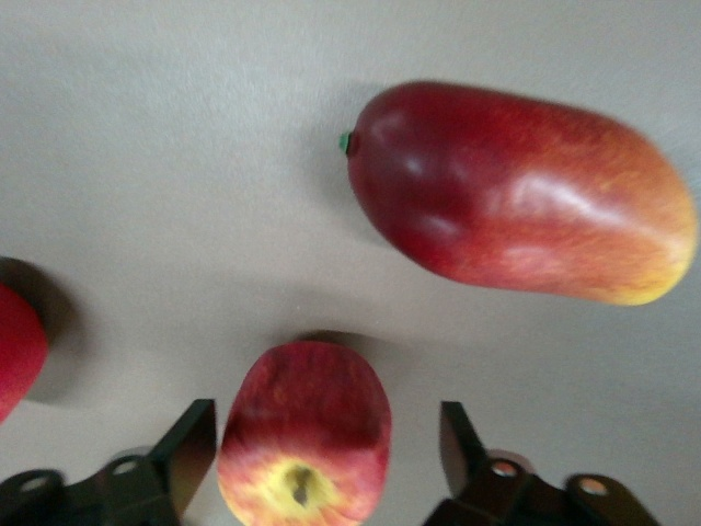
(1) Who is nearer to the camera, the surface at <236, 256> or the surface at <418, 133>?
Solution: surface at <418, 133>
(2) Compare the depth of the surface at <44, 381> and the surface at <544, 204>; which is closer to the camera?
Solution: surface at <544, 204>
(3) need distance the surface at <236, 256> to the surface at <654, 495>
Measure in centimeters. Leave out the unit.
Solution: 23.6
